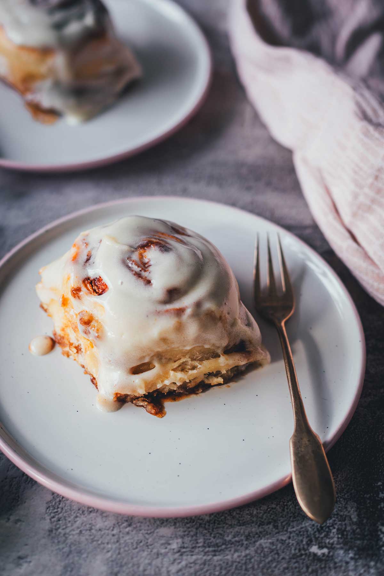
> Find the true width of the glazed cinnamon roll at (149, 313). [inches] Just the number.
4.2
> Estimate the true distance between the glazed cinnamon roll at (149, 313) and the fork tine at (284, 270). [inches] Just the number.
3.7
